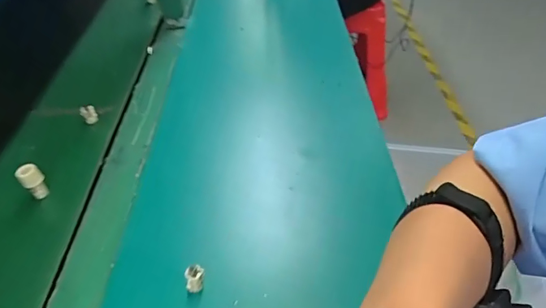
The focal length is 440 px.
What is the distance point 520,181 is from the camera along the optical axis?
0.998 ft

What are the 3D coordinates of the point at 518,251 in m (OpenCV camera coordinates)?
(0.179, 0.071, 0.318)

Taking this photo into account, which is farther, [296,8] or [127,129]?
[296,8]

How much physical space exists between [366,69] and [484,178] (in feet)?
5.028

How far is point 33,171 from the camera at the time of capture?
1.616 ft

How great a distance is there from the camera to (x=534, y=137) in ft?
1.013

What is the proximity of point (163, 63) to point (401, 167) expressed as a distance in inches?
24.55

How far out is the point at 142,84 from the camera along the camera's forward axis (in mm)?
676

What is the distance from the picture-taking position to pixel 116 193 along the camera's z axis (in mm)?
500

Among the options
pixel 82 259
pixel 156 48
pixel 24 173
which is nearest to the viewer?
pixel 82 259

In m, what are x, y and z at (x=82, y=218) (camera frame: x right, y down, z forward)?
(-0.209, 0.070, 0.477)

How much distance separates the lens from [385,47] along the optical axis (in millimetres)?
1679

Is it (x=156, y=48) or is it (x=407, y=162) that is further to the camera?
(x=407, y=162)

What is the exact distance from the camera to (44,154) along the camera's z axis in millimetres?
596

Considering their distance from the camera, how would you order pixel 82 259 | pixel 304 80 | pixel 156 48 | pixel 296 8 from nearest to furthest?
1. pixel 82 259
2. pixel 304 80
3. pixel 156 48
4. pixel 296 8

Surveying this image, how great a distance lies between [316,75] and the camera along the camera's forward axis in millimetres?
682

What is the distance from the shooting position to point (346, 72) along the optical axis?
0.681 m

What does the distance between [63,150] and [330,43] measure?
0.464m

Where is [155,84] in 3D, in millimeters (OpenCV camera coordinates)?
(-186, -110, 688)

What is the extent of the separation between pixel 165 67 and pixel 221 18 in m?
0.185

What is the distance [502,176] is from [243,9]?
723 millimetres

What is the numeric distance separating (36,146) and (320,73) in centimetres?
42.3

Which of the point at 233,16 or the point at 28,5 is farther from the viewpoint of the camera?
the point at 28,5
